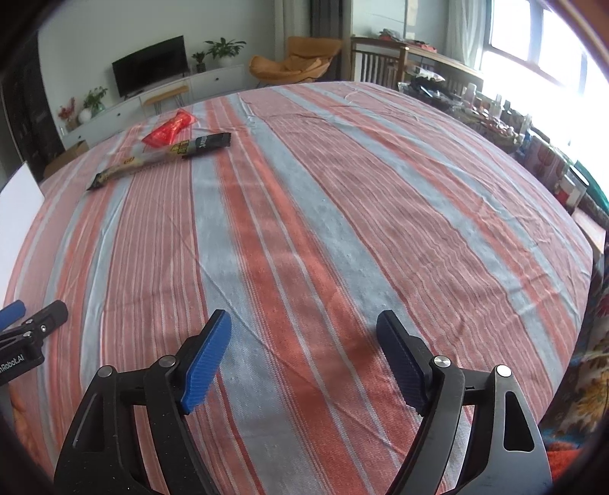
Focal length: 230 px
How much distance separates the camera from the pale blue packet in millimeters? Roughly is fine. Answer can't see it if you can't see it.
can't see it
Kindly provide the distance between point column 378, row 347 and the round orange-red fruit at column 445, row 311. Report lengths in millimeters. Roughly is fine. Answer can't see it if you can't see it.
can't see it
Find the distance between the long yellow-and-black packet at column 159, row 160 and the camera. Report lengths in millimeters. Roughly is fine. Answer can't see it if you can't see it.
237
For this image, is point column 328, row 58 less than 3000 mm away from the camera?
Yes.
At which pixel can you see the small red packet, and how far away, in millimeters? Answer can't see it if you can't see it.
column 167, row 131, 263 mm
